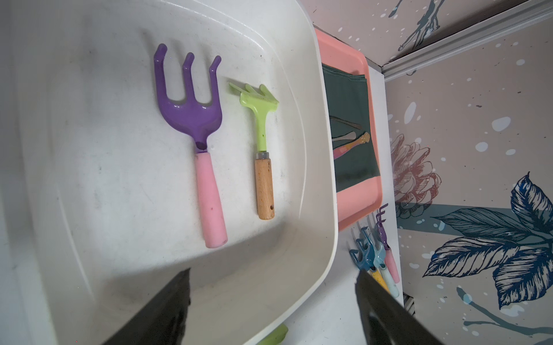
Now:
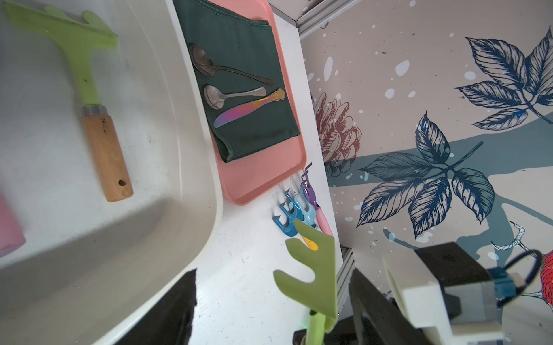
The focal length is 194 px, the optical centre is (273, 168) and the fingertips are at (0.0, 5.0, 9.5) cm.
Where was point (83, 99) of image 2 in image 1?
[259, 147]
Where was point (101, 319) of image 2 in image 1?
[267, 305]
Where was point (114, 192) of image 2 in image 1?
[266, 213]
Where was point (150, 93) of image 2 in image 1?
[288, 141]
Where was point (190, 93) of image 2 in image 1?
[326, 147]
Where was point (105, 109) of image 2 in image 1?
[268, 154]
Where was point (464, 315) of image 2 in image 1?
out of view
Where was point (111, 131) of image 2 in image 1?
[270, 170]
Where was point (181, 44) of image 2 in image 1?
[325, 112]
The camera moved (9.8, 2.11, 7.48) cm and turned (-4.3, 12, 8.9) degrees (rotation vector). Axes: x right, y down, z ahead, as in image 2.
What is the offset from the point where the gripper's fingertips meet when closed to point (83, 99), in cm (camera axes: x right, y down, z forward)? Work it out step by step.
Same point in image 1: (259, 147)
Lens distortion: small
With the camera's turn undone = (259, 147) rotated by (4.3, -12, -8.9) degrees = (212, 137)
Disparity in x = 212 - 83 = 129 px
Pixels from centre = 212 - 273 = -61 px
Depth = (focal length * move right - pixels from centre * move ahead) / disparity = (194 * 9.8 - (-61) * 7.48) / 129 = (1901.2 - (-456.28)) / 129 = 2357.48 / 129 = 18.3 cm
Right of the camera ≈ -18.0 cm
Down from the camera ≈ -6.1 cm
From the fingertips = (right, down, depth) - fingertips = (-18.0, -6.1, 18.3) - (0.0, 5.0, 9.5) = (-18.0, -11.1, 8.8) cm
Would the fingertips close on that exact spot? no
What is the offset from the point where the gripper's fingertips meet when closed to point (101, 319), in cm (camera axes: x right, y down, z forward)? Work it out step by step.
Same point in image 1: (267, 305)
Lens distortion: small
With the camera's turn undone = (267, 305) rotated by (4.3, -12, -8.9) degrees = (247, 289)
Disparity in x = 247 - 101 = 146 px
Pixels from centre = 247 - 273 = -26 px
Depth = (focal length * move right - pixels from centre * move ahead) / disparity = (194 * 9.8 - (-26) * 7.48) / 146 = (1901.2 - (-194.48)) / 146 = 2095.68 / 146 = 14.4 cm
Right of the camera ≈ -12.8 cm
Down from the camera ≈ 10.6 cm
From the fingertips = (right, down, depth) - fingertips = (-12.8, 10.6, 14.4) - (0.0, 5.0, 9.5) = (-12.8, 5.6, 4.9) cm
Would the fingertips close on that exact spot? no
